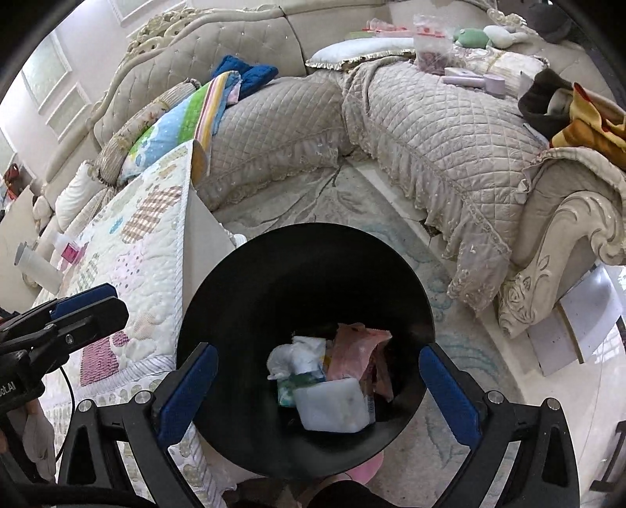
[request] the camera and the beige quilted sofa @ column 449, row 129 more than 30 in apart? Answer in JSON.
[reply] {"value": false}
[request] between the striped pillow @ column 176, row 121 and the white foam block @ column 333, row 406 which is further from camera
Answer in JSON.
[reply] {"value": "striped pillow"}
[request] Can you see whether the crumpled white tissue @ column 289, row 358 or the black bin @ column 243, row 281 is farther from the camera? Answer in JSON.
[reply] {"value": "crumpled white tissue"}
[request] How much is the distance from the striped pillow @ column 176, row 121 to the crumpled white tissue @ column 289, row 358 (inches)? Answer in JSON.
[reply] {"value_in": 40.6}
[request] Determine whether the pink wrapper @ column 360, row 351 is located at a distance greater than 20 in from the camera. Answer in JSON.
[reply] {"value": false}
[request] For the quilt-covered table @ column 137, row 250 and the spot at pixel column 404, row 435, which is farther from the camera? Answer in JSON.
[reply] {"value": "spot at pixel column 404, row 435"}
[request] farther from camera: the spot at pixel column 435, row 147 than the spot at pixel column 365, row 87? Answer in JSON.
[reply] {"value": false}
